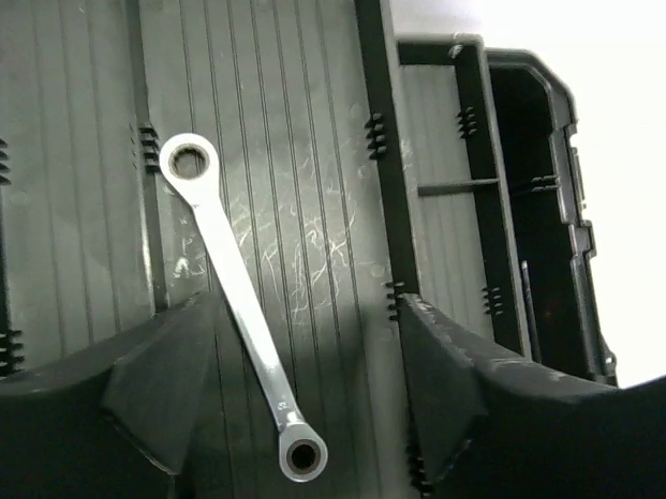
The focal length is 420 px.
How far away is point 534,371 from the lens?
8.1cm

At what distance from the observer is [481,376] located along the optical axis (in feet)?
0.252

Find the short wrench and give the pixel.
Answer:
(243,316)

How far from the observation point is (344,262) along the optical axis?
17.4 centimetres

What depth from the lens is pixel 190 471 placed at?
15.0 centimetres

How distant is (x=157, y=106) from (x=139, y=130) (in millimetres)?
11

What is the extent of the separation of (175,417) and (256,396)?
0.050 metres

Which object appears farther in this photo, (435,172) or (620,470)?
(435,172)

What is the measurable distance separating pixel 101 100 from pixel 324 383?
0.137 metres

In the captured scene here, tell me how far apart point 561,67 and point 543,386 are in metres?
0.455

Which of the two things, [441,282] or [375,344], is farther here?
[441,282]

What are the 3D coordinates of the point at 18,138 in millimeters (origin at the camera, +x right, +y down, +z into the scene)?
(-110, -39, 144)

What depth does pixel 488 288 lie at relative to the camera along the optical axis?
258mm

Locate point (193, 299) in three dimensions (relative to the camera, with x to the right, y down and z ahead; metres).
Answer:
(-0.045, 0.016, 0.134)

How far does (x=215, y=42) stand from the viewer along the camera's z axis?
167mm

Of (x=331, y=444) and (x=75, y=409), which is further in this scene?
(x=331, y=444)

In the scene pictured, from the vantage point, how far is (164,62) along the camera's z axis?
161 mm

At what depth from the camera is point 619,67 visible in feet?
1.423
